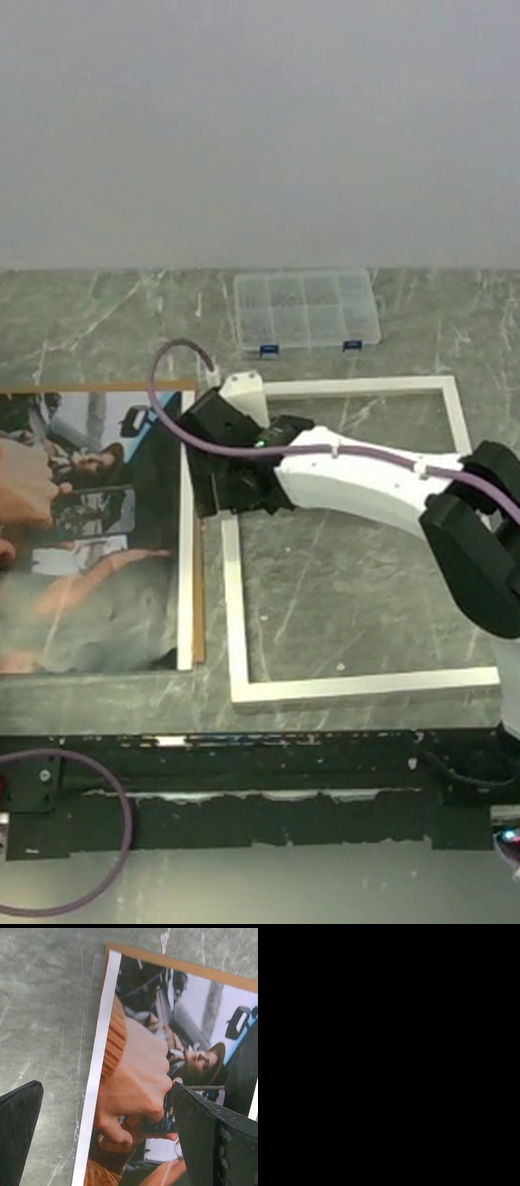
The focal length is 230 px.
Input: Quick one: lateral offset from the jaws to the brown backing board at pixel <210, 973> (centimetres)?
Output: 13.9 to the right
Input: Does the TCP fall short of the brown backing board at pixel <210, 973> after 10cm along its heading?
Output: yes
